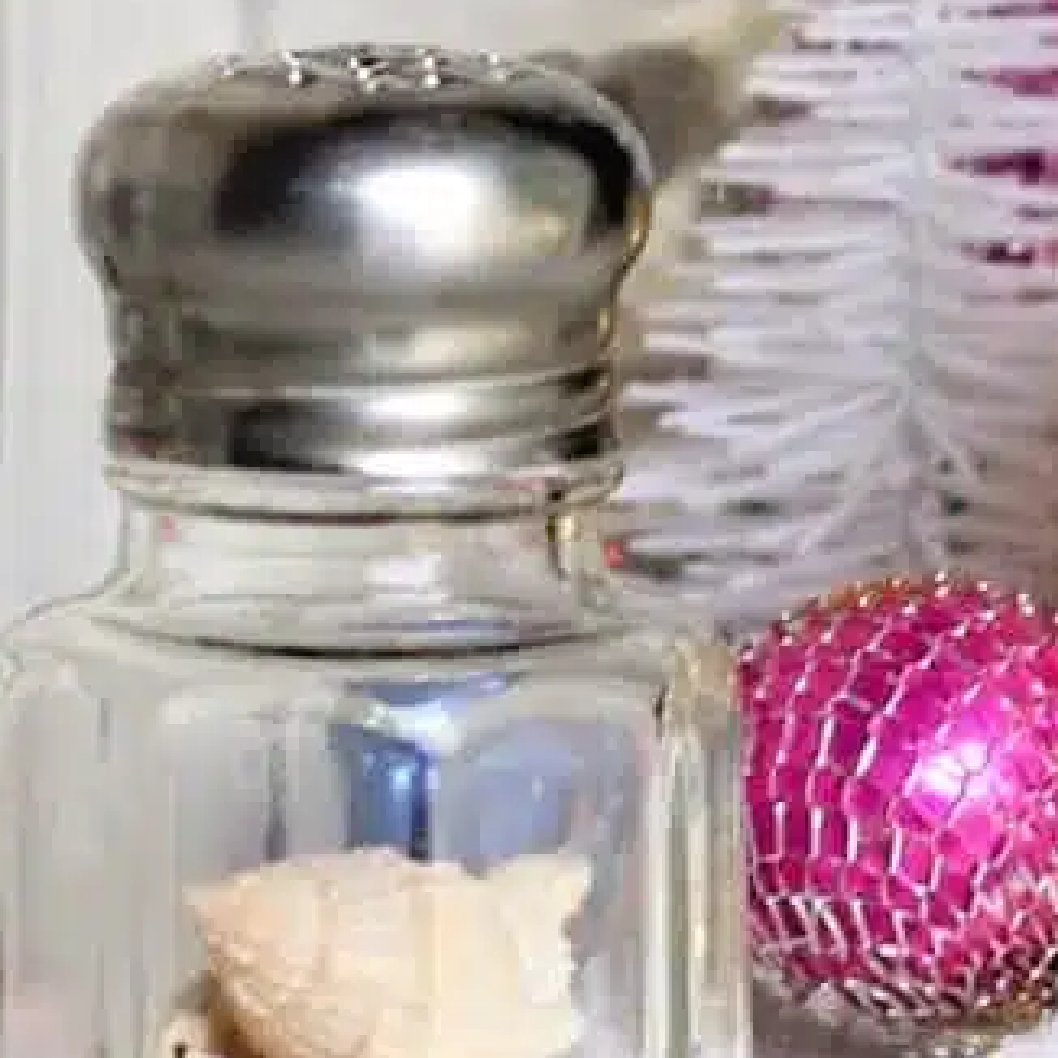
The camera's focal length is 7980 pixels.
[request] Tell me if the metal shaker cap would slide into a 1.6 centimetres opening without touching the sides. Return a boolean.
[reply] False
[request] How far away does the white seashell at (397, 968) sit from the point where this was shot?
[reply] 41.0 centimetres.
